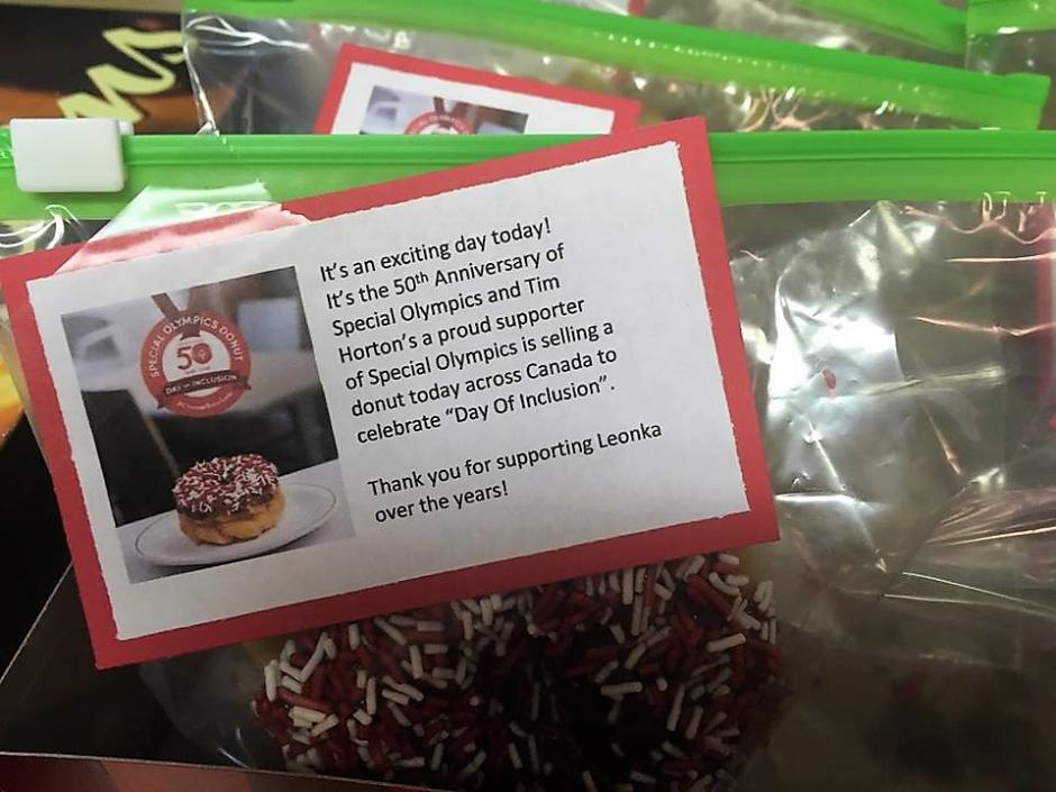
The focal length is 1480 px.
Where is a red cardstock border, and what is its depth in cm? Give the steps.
Location: (467, 78)
Edges: (330, 73), (640, 105)
Span in the image = sqrt((640 - 330)^2 + (105 - 73)^2) = 312 px
Actual span: about 6.3 cm
Depth = focal length * actual span / span in the image = 1480 * 6.3 / 312 = 29.9 cm
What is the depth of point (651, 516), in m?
0.25
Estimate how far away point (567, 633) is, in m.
0.25
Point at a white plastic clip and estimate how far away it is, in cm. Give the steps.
Location: (69, 154)
Edges: (11, 152), (124, 158)
Span in the image = sqrt((124 - 11)^2 + (158 - 152)^2) = 113 px
Actual span: about 1.9 cm
Depth = focal length * actual span / span in the image = 1480 * 1.9 / 113 = 24.9 cm
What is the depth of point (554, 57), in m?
0.29
